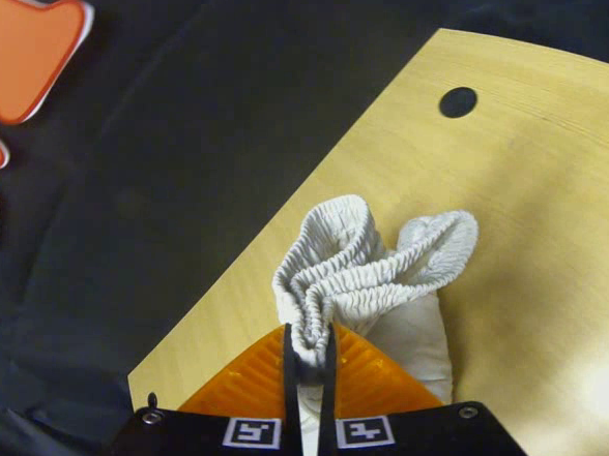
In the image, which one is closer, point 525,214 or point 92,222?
point 525,214

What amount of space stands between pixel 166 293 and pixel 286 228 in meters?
0.266

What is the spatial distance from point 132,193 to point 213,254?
0.205 metres

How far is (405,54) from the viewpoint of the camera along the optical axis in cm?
43.3

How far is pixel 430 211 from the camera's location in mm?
348

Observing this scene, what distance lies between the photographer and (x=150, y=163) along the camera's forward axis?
14.05 inches

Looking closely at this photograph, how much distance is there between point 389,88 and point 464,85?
0.453 feet

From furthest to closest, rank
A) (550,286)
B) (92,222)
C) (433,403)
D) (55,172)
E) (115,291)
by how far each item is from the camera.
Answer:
(115,291)
(92,222)
(55,172)
(550,286)
(433,403)

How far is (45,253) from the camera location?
36.5 cm

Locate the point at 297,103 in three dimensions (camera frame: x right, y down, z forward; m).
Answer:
(-0.009, -0.183, 0.404)

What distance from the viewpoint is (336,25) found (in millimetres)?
333

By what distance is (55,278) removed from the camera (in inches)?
16.11

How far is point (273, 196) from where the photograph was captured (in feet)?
1.689

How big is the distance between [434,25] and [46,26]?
0.535 metres

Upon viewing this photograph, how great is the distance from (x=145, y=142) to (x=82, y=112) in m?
0.087

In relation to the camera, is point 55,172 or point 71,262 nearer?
point 55,172

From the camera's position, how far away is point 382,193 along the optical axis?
16.00 inches

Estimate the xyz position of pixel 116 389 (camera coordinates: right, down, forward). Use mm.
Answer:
(-539, 562, 752)

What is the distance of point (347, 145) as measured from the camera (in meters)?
0.494

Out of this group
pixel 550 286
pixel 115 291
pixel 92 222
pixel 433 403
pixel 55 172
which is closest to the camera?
pixel 433 403

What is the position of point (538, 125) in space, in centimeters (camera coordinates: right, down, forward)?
(25.9, -11.7, 28.2)

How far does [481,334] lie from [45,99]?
47.4 centimetres
